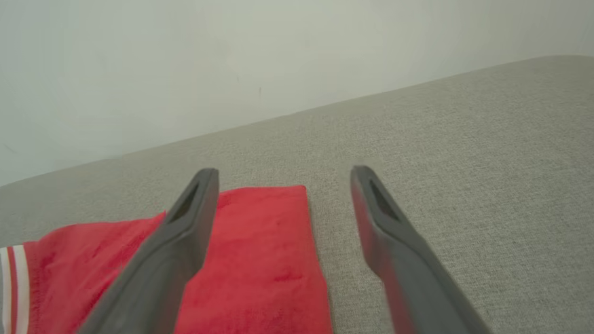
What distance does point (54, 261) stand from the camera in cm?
23.1

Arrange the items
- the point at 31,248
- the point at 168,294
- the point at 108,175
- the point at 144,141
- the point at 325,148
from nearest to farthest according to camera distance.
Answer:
the point at 168,294
the point at 31,248
the point at 325,148
the point at 108,175
the point at 144,141

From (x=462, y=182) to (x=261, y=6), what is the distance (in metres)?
0.453

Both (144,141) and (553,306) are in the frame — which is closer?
(553,306)

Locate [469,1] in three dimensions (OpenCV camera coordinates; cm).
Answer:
(27.8, -26.8, 52.8)

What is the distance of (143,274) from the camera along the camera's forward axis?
7.1 centimetres

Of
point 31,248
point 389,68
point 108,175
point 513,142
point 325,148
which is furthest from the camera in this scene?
point 389,68

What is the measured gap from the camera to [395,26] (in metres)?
0.554

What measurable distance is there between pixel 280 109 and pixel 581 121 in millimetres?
458

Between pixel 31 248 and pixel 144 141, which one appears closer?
pixel 31 248

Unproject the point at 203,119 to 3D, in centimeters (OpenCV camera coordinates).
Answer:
(-18.6, -9.6, 65.7)

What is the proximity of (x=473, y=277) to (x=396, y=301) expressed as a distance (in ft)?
0.464

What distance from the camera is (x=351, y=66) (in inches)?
23.25

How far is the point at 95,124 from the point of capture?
677 mm

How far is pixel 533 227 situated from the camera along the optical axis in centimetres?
20.2

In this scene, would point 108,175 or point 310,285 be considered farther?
point 108,175

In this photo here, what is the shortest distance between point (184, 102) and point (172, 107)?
30 mm

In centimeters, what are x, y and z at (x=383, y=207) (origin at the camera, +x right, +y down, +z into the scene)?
(2.5, 1.1, 9.4)

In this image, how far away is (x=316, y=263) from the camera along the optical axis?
0.666 feet

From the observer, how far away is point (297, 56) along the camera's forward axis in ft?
1.932

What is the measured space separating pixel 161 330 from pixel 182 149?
0.403 meters

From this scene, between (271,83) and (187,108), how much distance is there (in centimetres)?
17.5

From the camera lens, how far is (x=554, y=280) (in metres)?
0.174
